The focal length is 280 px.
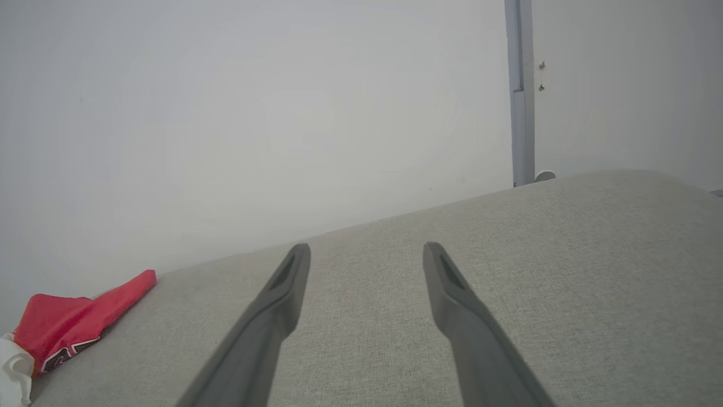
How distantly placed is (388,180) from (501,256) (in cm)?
34.2

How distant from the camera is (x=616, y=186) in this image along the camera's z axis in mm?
341

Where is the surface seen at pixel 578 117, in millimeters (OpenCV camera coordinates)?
(438, -169, 544)

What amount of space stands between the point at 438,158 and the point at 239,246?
517 millimetres

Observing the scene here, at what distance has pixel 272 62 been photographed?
50.9 cm

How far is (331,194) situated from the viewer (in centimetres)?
62.1

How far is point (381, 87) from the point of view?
522 millimetres

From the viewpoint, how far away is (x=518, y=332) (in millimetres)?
218

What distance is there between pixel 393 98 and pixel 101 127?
24.18 inches

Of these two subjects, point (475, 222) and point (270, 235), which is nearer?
point (475, 222)

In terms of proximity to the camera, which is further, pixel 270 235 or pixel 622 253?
pixel 270 235

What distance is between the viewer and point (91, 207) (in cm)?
65.1

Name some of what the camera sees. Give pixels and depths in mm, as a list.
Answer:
- garment (68,325): 402 mm

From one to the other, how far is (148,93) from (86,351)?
1.518 ft

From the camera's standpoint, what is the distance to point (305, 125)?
1.823 ft

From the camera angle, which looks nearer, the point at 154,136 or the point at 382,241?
the point at 382,241

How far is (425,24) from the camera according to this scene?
47.8 centimetres

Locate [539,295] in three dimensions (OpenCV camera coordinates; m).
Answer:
(0.157, 0.082, 0.239)
